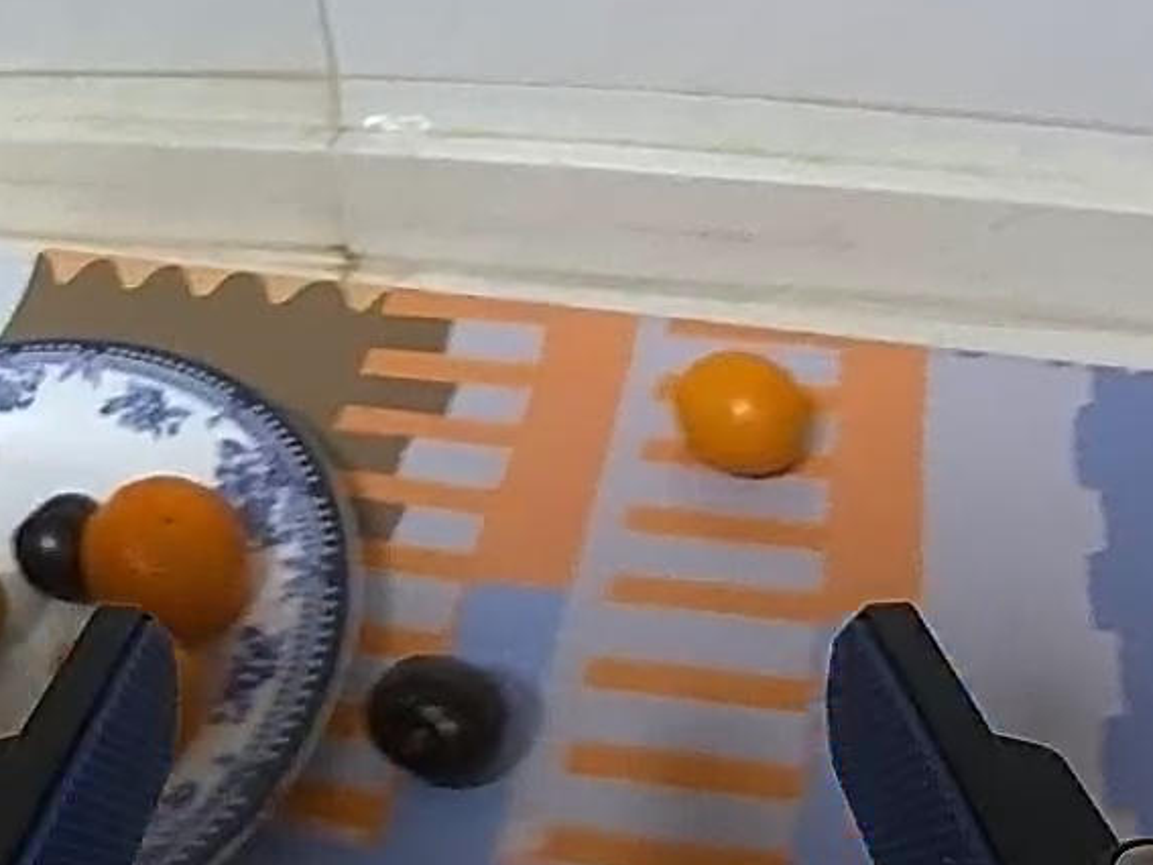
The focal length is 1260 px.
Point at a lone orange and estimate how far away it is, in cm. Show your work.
Location: (743, 410)
Endpoints: (702, 358), (786, 471)
Apparent size = sqrt((786 - 702)^2 + (471 - 358)^2) = 141 px
Physical size: about 3.7 cm
Depth = focal length * physical size / apparent size = 1260 * 3.7 / 141 = 33.1 cm
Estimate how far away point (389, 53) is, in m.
0.393
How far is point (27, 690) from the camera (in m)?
0.277
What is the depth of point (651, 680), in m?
0.276
